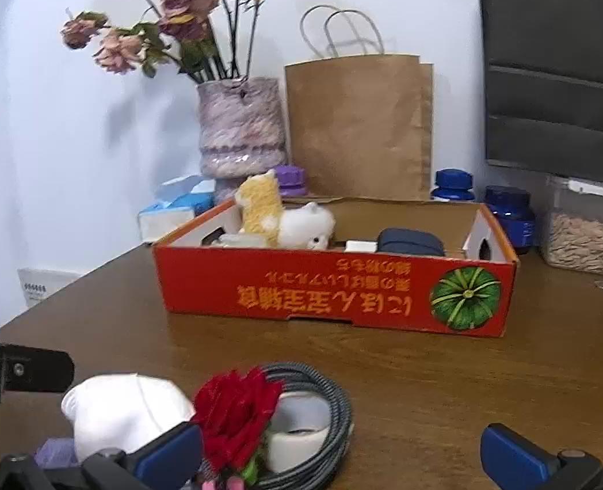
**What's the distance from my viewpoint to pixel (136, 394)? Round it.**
approximately 24 cm

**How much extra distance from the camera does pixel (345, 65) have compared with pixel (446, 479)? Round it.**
approximately 36 cm

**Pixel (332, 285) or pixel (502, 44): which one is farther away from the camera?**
pixel (502, 44)

